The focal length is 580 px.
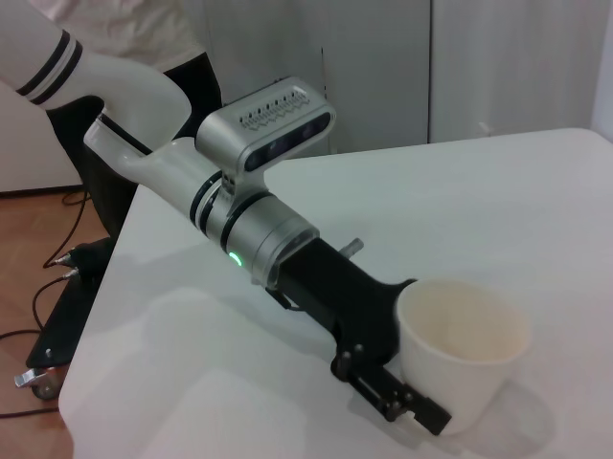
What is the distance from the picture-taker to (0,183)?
2.44 meters

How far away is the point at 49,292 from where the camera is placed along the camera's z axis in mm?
1848

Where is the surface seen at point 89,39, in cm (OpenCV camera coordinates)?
(-38.4, -33.0, 100.7)

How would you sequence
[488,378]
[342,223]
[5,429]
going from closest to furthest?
[488,378], [342,223], [5,429]

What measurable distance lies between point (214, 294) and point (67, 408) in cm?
15.2

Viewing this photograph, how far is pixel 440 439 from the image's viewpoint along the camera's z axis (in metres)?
0.38

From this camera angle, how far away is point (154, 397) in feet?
1.39

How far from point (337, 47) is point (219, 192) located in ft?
4.34

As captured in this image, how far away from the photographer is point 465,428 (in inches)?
14.38

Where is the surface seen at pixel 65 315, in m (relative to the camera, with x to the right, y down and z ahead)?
(-0.665, 0.227, 1.574)

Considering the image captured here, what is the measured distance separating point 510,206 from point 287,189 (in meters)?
0.25

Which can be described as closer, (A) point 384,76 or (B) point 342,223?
(B) point 342,223

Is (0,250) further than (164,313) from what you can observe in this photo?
Yes

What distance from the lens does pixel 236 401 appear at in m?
0.42

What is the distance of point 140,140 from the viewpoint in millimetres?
445

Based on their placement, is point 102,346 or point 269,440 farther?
point 102,346

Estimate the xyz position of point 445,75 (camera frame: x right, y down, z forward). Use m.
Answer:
(0.339, -0.400, 1.491)

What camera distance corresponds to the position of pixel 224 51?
1627 mm

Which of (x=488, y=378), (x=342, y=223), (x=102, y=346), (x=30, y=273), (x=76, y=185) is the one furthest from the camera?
(x=76, y=185)

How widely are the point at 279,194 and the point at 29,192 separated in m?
2.13

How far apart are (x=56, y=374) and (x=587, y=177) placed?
127.5cm

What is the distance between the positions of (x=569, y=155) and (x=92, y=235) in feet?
5.94

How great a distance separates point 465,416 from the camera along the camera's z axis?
348 mm
